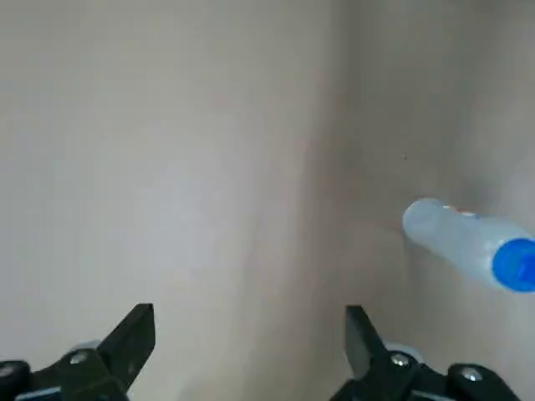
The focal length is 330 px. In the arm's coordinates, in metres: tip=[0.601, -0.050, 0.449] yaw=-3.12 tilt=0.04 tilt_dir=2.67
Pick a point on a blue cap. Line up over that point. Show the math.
Blue cap: pixel (513, 263)
Spot straight below the gripper: (260, 197)
Error right in the picture ≈ 0.281 m
Error up in the picture ≈ -0.042 m
Picture right, in the arm's axes = (cos(yaw), sin(yaw)) = (cos(-3.12), sin(-3.12)) = (-1.000, -0.022)
Picture up, in the arm's axes = (-sin(yaw), cos(yaw)) = (0.022, -1.000)
Move = error right * picture right + error up * picture up = 0.281 * (-1.000, -0.022) + (-0.042) * (0.022, -1.000) = (-0.282, 0.036) m
Target = tip + move = (0.601, -0.050) + (-0.282, 0.036) = (0.319, -0.014) m
Length of the move = sqrt((-0.282)^2 + 0.036^2) = 0.284 m
Lined up already (within 0.02 m)? 0.284 >= 0.02, so no
